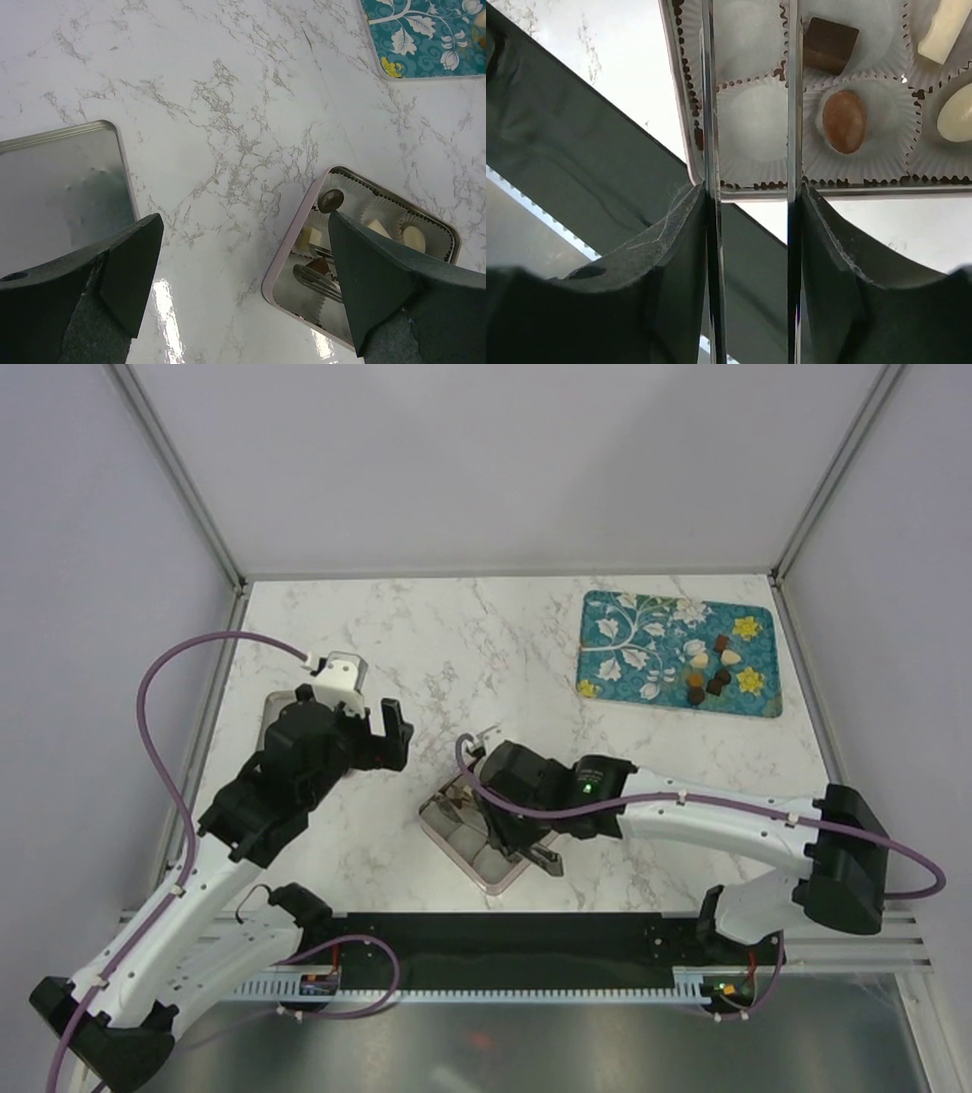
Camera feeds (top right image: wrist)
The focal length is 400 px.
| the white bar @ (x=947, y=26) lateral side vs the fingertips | right |
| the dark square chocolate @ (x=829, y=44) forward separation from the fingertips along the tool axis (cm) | 9.5 |
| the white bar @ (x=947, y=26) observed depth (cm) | 19.8 |
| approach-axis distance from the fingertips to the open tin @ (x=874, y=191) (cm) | 3.6 |
